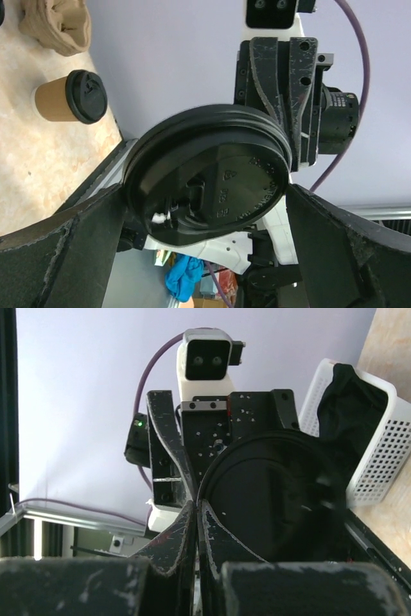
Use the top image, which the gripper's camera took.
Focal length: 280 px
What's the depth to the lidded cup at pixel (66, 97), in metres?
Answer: 0.425 m
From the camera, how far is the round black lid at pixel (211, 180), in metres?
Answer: 0.127 m
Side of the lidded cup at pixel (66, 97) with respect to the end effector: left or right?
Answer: left
